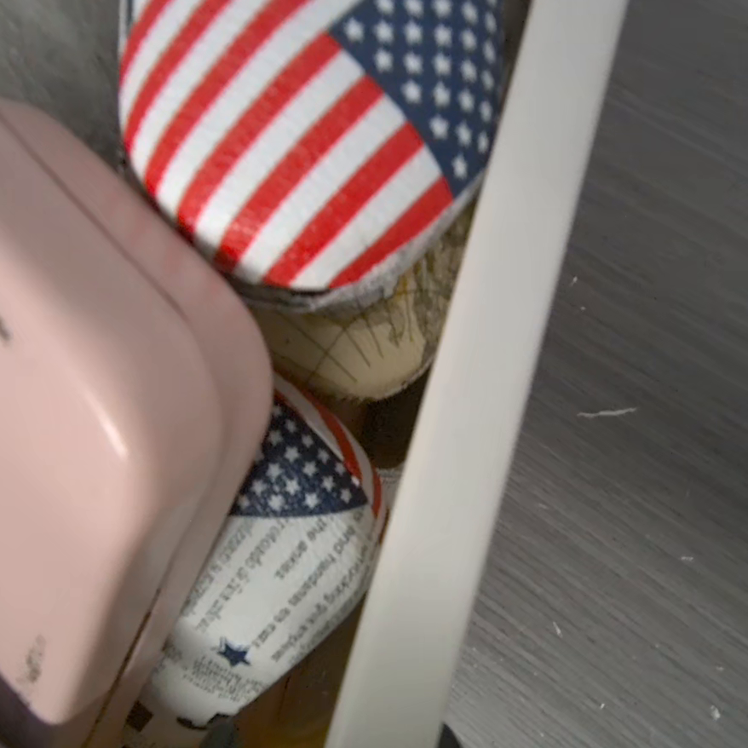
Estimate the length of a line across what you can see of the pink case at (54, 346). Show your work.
Real size: about 10.1 cm
Edge pixels: (32, 112), (92, 745)
Size in the image = sqrt((92 - 32)^2 + (745 - 112)^2) = 636 px
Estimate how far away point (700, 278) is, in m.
0.242
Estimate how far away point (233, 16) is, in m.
0.077
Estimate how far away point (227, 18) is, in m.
0.077
